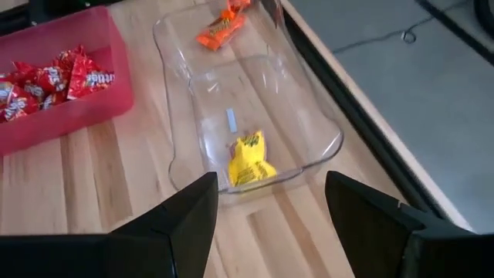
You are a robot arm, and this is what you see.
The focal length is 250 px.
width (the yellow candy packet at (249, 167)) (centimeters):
5.1
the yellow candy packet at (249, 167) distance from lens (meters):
0.308
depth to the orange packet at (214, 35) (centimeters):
43.2
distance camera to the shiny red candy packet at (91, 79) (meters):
0.395
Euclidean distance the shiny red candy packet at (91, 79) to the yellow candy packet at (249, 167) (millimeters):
297
